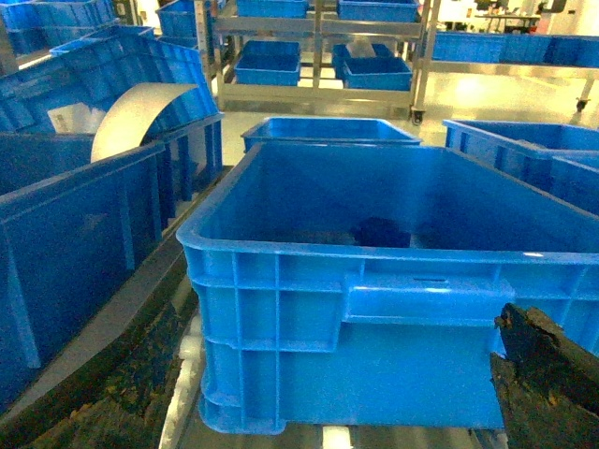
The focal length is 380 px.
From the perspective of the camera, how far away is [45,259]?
0.334 meters

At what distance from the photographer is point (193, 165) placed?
31.85 inches

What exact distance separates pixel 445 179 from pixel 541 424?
0.563 m

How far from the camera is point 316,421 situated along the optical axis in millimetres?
295

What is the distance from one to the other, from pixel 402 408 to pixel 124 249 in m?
0.392

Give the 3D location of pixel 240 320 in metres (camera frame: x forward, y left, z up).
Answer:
(0.247, 0.044, -0.056)

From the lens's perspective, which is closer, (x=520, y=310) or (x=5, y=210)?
(x=520, y=310)

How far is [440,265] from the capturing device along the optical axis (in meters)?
0.229

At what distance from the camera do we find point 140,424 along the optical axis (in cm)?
8.0

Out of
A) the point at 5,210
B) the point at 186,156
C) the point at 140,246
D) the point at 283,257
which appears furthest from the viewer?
the point at 186,156

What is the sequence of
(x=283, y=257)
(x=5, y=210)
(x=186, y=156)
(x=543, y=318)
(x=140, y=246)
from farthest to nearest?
(x=186, y=156)
(x=140, y=246)
(x=5, y=210)
(x=283, y=257)
(x=543, y=318)

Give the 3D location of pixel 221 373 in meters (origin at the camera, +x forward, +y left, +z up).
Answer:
(0.271, 0.062, -0.100)

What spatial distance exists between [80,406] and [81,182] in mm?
374

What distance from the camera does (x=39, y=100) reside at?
604mm

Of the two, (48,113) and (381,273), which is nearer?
(381,273)

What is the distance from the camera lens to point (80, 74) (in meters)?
0.597

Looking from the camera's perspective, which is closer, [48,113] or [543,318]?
[543,318]

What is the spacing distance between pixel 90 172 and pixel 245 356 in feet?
0.884

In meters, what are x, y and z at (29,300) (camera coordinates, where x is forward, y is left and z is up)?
(0.317, 0.234, -0.056)

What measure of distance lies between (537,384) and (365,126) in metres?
1.000

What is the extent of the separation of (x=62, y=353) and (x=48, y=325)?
0.114 feet

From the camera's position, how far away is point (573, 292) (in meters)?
0.236

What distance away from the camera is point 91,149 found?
1.901 ft
